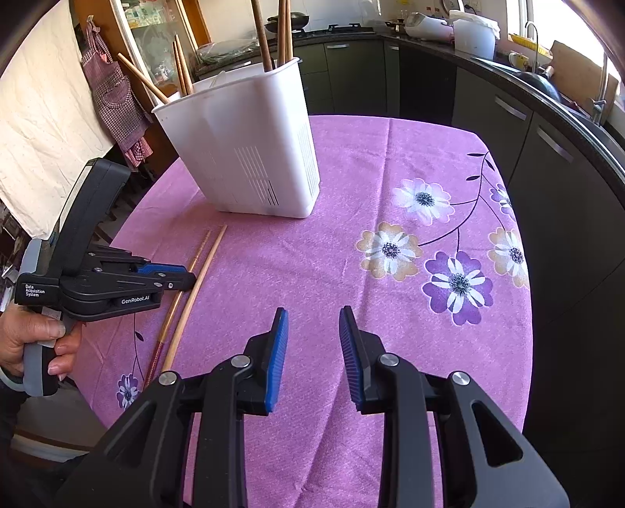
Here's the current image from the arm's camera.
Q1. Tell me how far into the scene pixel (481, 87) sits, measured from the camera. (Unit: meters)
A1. 0.460 m

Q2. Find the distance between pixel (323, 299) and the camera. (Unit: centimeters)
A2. 20.2 cm

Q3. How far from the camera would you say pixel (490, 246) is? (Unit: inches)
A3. 7.7 in

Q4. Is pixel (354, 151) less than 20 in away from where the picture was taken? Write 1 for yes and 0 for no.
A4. 1

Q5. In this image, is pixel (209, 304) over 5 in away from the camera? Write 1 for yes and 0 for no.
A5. 1

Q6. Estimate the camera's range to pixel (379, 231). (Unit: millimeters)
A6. 229 mm

